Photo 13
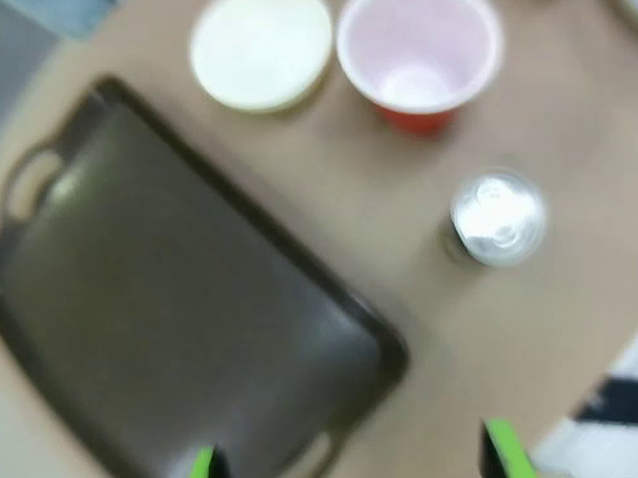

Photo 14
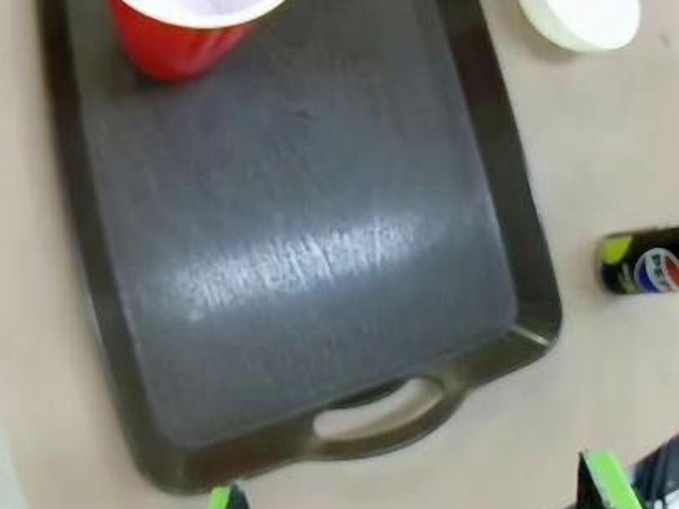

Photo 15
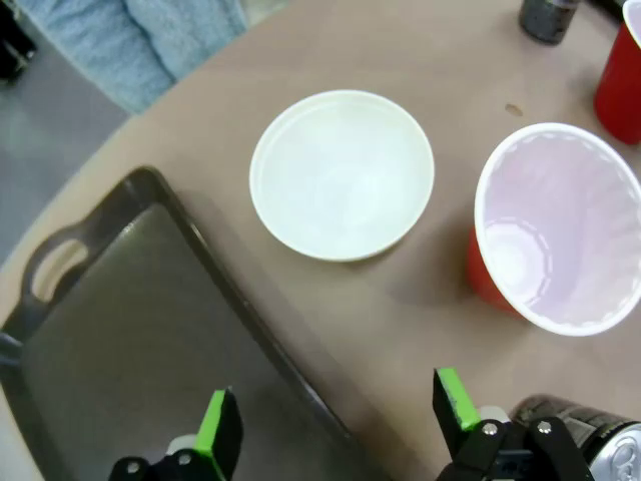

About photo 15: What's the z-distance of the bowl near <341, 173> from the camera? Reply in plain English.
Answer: Looking through the camera, the bowl near <341, 173> is about 252 millimeters away.
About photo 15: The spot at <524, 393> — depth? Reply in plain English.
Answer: Relative to the camera, the spot at <524, 393> sits at a depth of 225 millimeters.
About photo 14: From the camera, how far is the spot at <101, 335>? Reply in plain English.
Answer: The camera is separated from the spot at <101, 335> by 304 millimeters.
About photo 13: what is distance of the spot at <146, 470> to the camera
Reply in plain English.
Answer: Judging by eye, the spot at <146, 470> is 371 millimeters from the camera.
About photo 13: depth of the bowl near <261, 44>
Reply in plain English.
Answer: Judging by eye, the bowl near <261, 44> is 365 millimeters from the camera.
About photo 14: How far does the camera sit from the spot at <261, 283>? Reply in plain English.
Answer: Along the camera's viewing axis, the spot at <261, 283> is 354 millimeters out.
